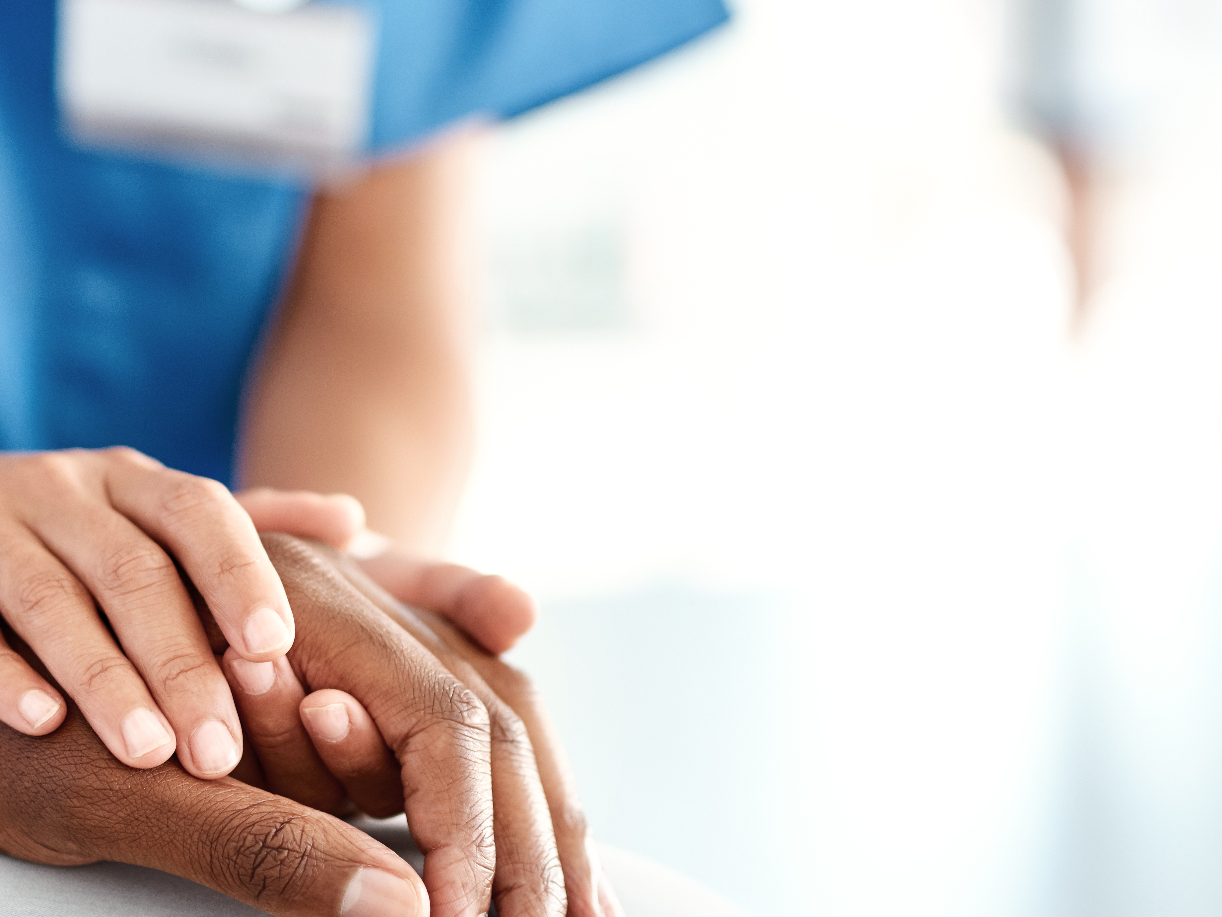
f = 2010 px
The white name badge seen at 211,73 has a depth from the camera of 47.8 cm.
